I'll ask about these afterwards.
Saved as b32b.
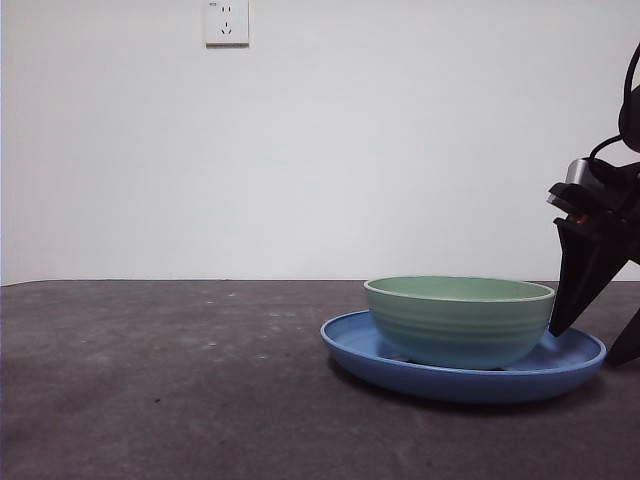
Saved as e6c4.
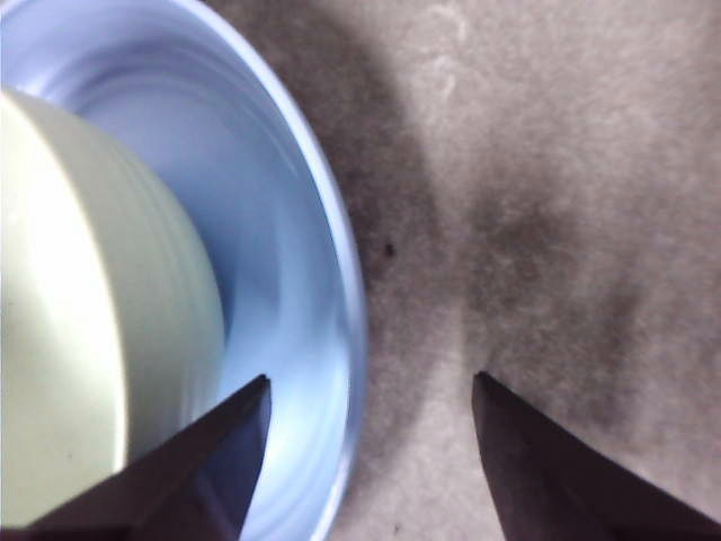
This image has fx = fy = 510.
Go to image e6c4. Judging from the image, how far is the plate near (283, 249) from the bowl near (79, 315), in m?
In the real scene, the plate near (283, 249) and the bowl near (79, 315) are separated by 0.088 m, point to point.
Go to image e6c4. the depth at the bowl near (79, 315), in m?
The estimated depth of the bowl near (79, 315) from the camera is 0.186 m.
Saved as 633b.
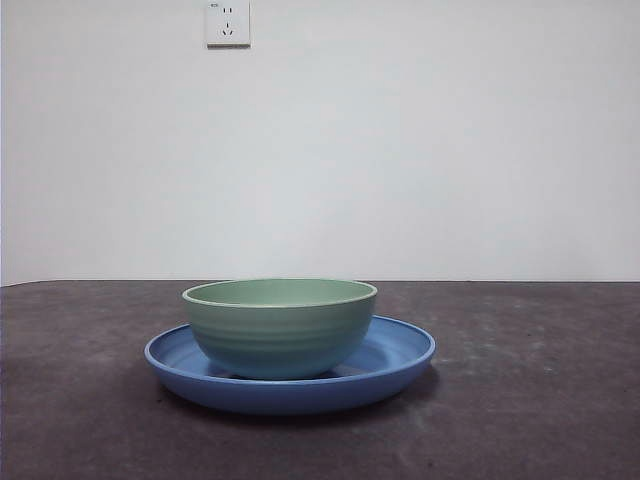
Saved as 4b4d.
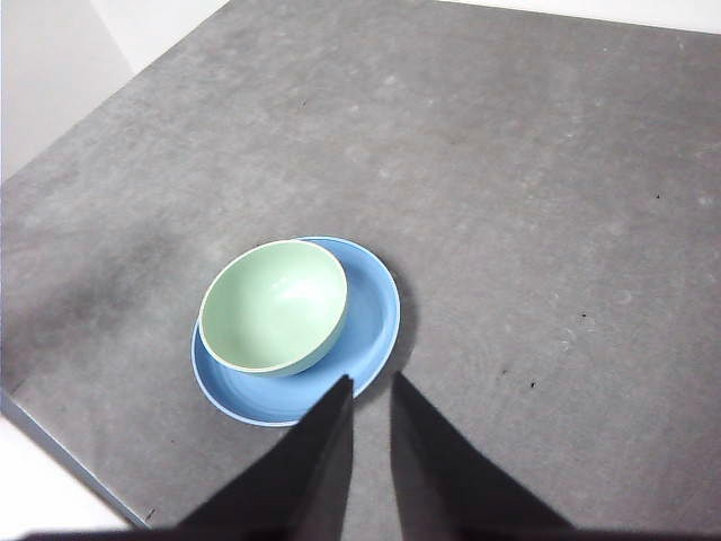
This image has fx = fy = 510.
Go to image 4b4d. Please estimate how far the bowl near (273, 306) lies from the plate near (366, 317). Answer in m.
The bowl near (273, 306) and the plate near (366, 317) sit about 0.097 m from each other.
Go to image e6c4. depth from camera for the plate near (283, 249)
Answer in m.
The depth of the plate near (283, 249) is 0.156 m.
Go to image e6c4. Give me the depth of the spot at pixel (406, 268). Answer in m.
The distance between the lens and the spot at pixel (406, 268) is 0.140 m.
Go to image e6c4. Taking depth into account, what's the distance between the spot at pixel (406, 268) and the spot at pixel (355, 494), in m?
The actual distance between the spot at pixel (406, 268) and the spot at pixel (355, 494) is close to 0.071 m.
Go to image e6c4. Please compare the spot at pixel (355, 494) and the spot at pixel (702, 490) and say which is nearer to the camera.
Of the spot at pixel (355, 494) and the spot at pixel (702, 490), the shallower in depth is the spot at pixel (702, 490).
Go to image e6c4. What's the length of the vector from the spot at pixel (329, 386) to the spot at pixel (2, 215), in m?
The real-world distance between the spot at pixel (329, 386) and the spot at pixel (2, 215) is approximately 0.133 m.
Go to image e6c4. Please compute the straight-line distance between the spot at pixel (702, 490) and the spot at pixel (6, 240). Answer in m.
Measured point to point, the spot at pixel (702, 490) and the spot at pixel (6, 240) are 0.225 m apart.
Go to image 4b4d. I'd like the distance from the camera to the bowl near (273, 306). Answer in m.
From where the picture was taken, the bowl near (273, 306) is about 0.507 m away.
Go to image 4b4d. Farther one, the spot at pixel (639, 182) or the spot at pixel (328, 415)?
When the spot at pixel (639, 182) and the spot at pixel (328, 415) are compared by camera distance, the farther is the spot at pixel (639, 182).
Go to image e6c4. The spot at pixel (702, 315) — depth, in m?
The spot at pixel (702, 315) is at a depth of 0.109 m.
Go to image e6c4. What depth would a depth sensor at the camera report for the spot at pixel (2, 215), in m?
The distance between the lens and the spot at pixel (2, 215) is 0.181 m.
